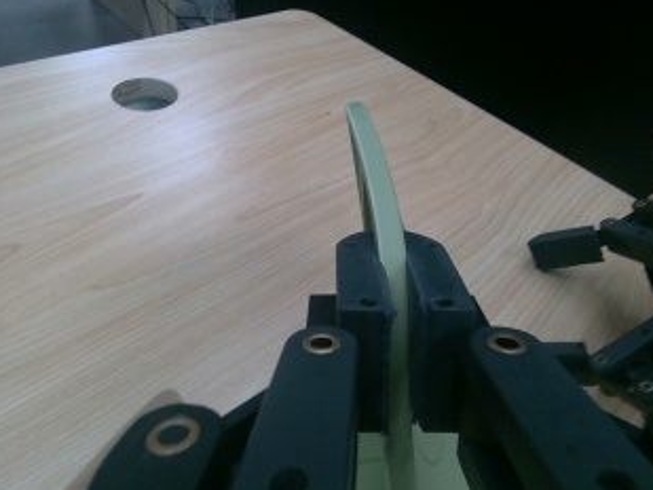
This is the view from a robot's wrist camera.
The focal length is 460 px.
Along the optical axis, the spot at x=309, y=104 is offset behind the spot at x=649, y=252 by 158 mm.
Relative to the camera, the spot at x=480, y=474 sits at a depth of 68 mm.
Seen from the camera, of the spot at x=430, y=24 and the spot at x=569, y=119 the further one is the spot at x=430, y=24.
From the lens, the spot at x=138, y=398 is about 206 mm away.
